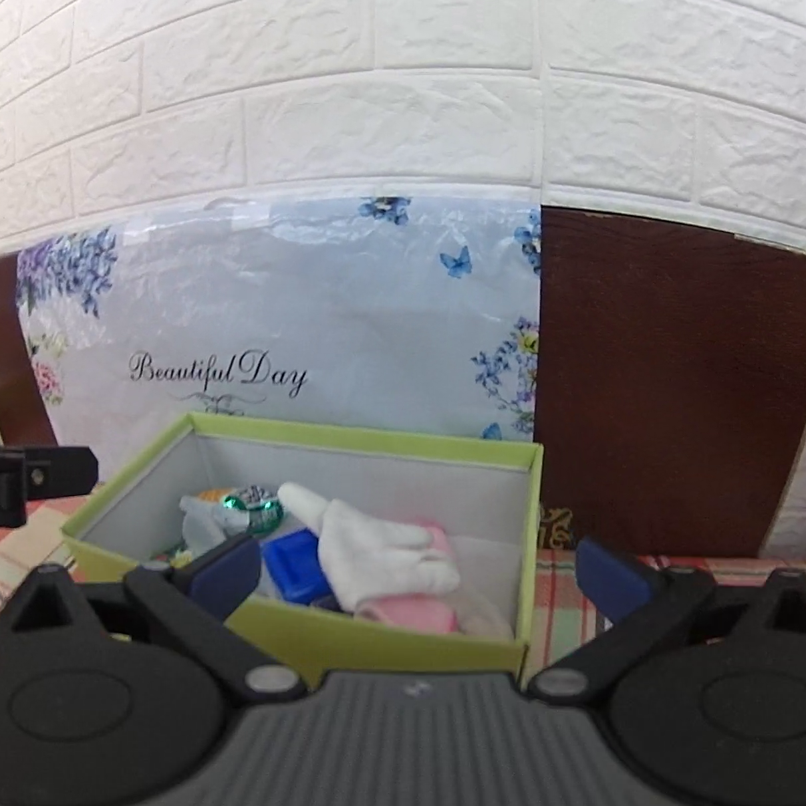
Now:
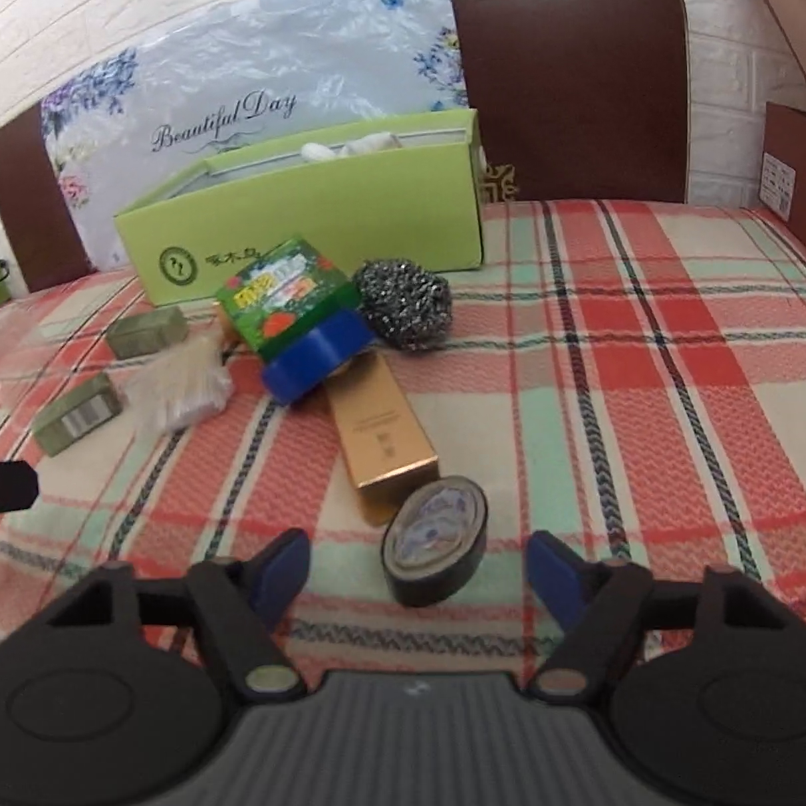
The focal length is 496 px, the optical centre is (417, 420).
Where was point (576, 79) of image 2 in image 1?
[679, 414]
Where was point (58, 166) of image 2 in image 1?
[30, 347]
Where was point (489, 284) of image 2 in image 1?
hidden
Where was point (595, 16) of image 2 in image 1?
[726, 326]
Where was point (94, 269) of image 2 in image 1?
hidden
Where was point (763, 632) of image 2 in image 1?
on the gripper
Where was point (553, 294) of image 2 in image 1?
hidden
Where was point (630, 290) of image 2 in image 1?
hidden
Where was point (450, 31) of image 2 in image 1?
[530, 325]
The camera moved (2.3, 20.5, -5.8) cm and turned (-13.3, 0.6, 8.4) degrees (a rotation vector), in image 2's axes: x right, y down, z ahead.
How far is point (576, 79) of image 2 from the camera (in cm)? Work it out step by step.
In image 1: (679, 414)
Lens distortion: too large to triangulate
Estimated depth: about 34.6 cm
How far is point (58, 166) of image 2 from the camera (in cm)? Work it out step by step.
In image 1: (30, 347)
Lens distortion: too large to triangulate
Estimated depth: about 42.0 cm
